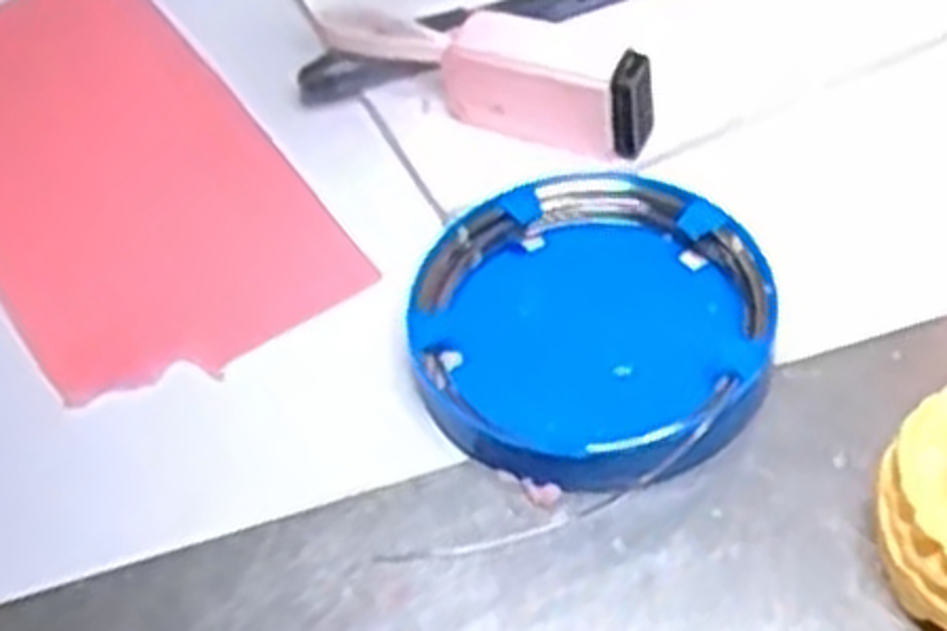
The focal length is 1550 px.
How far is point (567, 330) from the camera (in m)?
0.334
